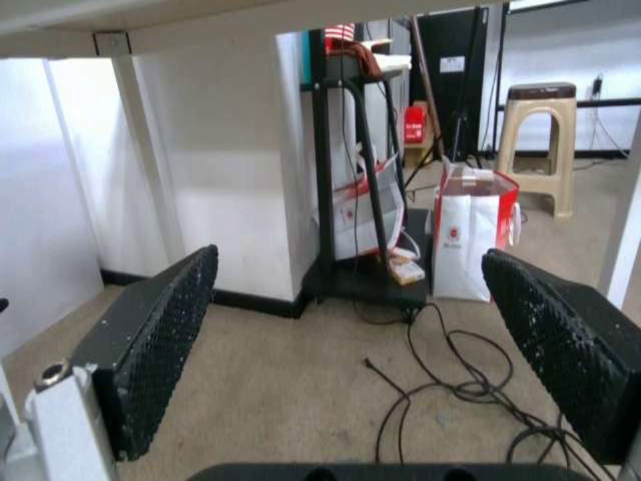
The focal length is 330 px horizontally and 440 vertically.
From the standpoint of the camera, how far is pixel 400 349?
95.2cm

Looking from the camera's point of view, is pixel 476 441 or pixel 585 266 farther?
pixel 585 266

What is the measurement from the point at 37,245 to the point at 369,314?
116.8 centimetres

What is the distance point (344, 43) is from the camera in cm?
97.6

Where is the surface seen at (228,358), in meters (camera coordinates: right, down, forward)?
(-0.279, 0.264, 0.981)

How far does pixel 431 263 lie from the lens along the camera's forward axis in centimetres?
120.1

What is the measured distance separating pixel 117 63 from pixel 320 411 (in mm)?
906

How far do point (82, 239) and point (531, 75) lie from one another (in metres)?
2.903

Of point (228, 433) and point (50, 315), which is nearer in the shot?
point (228, 433)

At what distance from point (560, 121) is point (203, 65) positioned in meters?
1.604

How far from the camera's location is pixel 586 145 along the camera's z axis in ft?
7.836

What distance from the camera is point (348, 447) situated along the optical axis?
72.1 cm

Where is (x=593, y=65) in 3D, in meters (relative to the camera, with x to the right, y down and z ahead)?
(1.924, -0.938, 2.244)

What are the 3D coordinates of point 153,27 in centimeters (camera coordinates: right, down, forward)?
(-42.3, -41.1, 81.7)

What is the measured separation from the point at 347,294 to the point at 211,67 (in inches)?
26.50

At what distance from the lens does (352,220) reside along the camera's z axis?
3.613ft

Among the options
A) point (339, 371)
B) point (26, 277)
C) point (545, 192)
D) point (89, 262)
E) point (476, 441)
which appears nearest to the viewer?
point (476, 441)

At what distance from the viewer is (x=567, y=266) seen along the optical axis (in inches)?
49.48

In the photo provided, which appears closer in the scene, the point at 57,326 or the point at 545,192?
the point at 57,326

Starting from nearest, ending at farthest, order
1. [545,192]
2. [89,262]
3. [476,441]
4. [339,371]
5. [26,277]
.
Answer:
1. [476,441]
2. [339,371]
3. [26,277]
4. [89,262]
5. [545,192]

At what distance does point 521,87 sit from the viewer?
1618mm

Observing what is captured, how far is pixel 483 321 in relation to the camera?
1.024 metres

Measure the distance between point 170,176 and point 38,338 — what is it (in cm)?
64.0
